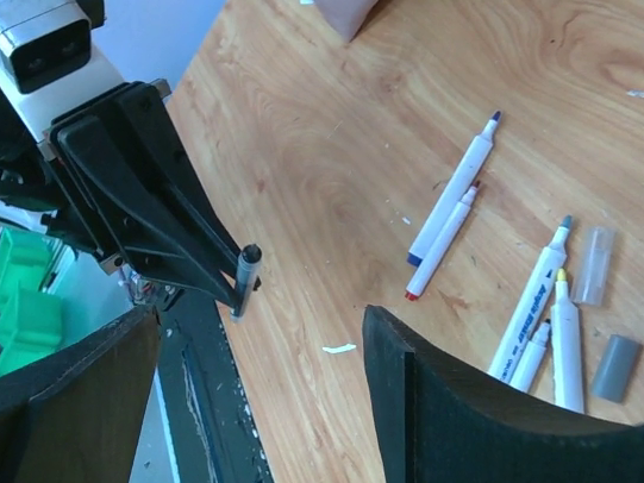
If this photo were rotated 90 degrees clockwise, would the grey cap located at <616, 368> end up nearer the bottom or top?

bottom

If the camera panned right, would the grey cap located at <616, 368>'s distance from the centre of the view grow?

no

